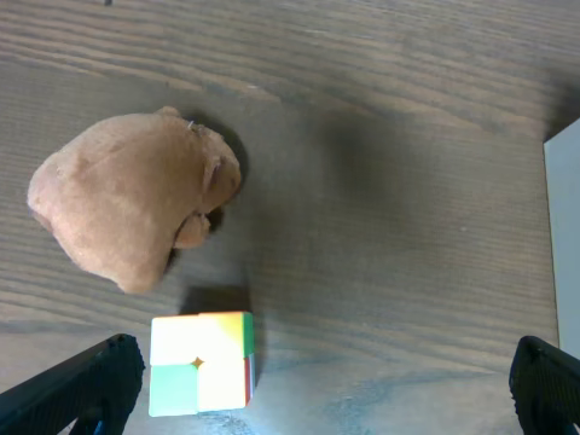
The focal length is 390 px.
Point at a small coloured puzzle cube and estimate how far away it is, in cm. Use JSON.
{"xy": [201, 342], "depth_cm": 20.8}
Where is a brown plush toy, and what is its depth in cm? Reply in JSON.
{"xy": [126, 191], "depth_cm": 19.5}
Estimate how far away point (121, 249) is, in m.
0.205
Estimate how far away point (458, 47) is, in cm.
32.7
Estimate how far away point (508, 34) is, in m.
0.334
